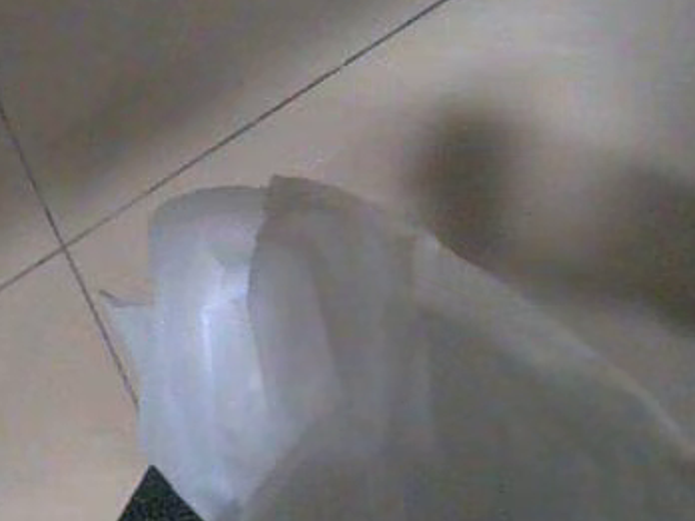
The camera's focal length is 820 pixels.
point x=138, y=162–point x=0, y=470 distance (centimeters) = 28
point x=592, y=110 z-depth (centimeters) = 58
distance point x=592, y=110 to point x=540, y=184 (centimeters) = 6
measured depth of point x=138, y=162 (centimeters) = 66
direct distance point x=288, y=112–point x=652, y=184 (centimeters) = 27
point x=478, y=76 depth value (centimeters) = 60
point x=540, y=184 camera distance (centimeters) = 59
